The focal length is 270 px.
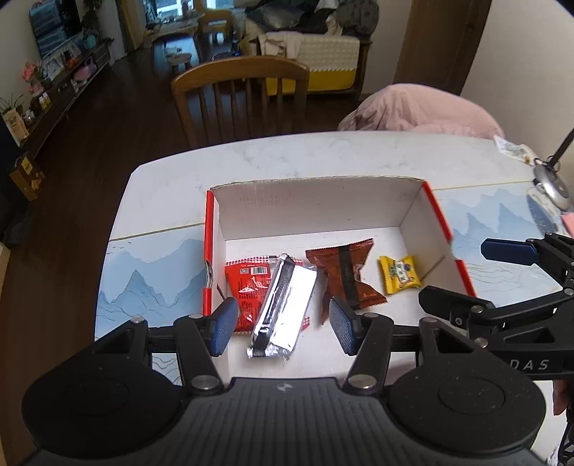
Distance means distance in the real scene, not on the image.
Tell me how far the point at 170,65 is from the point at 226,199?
10.728 feet

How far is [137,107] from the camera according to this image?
6.486ft

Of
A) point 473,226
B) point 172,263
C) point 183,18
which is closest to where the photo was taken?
point 172,263

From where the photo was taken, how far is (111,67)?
9.146ft

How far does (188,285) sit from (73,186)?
1.782 metres

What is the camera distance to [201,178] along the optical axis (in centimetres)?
45.2

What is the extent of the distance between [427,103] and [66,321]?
1.757 metres

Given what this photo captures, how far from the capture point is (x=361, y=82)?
70.18 inches

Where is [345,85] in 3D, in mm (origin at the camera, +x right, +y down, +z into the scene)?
(475, -1174, 1773)

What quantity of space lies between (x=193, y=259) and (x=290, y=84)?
5.867 ft

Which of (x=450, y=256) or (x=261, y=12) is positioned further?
(x=261, y=12)

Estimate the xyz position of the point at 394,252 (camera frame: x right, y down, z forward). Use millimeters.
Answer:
(167, 19, 380)

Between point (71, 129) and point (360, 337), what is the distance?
9.695ft

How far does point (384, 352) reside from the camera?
7.5 centimetres

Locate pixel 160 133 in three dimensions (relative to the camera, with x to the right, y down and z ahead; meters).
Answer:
(-0.905, -0.784, 1.729)

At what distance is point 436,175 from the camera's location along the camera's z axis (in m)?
0.481

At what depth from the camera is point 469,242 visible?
396mm

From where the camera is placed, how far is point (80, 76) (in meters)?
2.064

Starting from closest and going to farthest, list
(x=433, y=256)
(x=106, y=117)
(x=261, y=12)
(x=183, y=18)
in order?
(x=433, y=256) → (x=261, y=12) → (x=106, y=117) → (x=183, y=18)

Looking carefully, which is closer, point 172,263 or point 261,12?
point 172,263

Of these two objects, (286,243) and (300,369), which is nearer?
(300,369)

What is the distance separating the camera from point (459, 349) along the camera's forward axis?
7.2cm

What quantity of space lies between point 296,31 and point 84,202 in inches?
72.01
